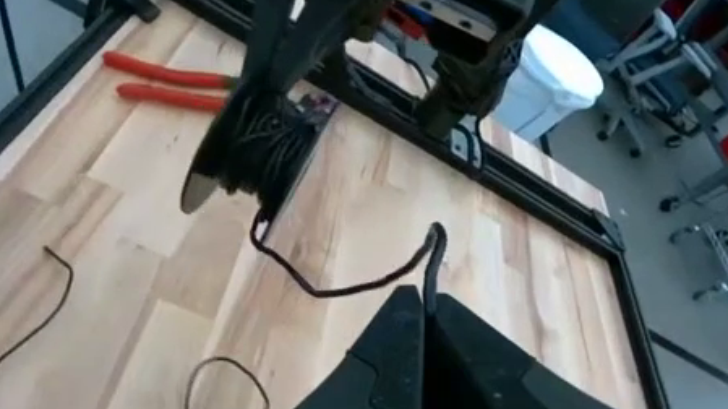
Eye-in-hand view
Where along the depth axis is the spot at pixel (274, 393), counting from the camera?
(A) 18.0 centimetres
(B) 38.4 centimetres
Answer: B
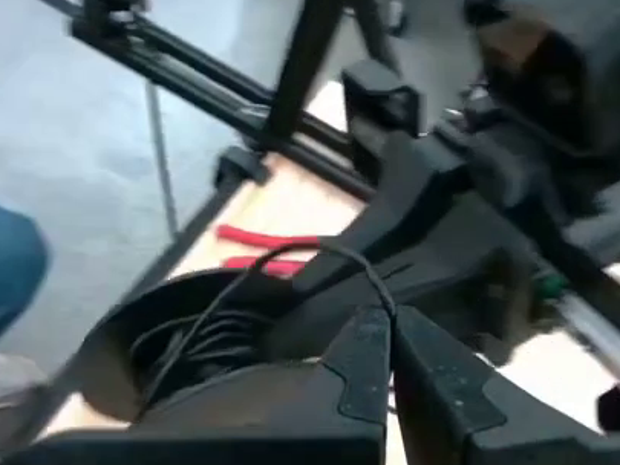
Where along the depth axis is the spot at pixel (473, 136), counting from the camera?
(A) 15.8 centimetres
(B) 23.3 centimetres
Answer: A
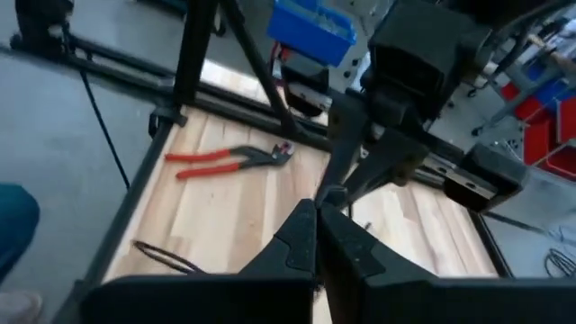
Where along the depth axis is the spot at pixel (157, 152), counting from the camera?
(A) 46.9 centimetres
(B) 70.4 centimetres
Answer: A
